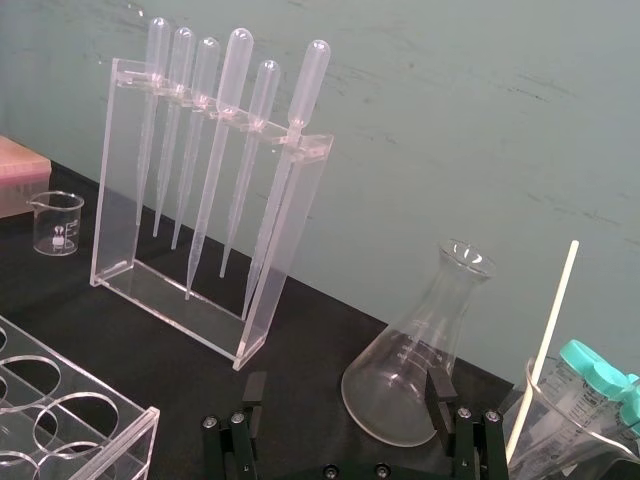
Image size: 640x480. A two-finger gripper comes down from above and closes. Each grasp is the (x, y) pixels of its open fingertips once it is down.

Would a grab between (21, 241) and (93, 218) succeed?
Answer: Yes

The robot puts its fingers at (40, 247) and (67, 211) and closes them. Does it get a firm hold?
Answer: Yes

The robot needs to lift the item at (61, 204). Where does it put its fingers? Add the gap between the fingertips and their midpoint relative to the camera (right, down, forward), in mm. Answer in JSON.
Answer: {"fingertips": [[13, 226], [94, 229]], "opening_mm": 61, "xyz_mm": [-246, -17, 359]}

